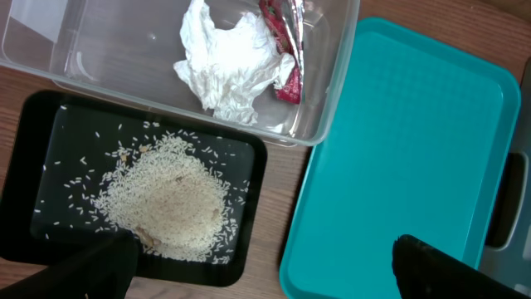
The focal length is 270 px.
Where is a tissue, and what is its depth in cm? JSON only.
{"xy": [235, 65], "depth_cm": 32.8}
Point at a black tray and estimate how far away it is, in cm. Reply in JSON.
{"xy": [56, 134], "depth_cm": 32.2}
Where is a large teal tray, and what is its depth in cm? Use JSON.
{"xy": [404, 171], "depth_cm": 40.1}
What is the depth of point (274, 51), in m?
0.35
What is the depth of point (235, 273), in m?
0.35
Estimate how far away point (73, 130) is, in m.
0.33
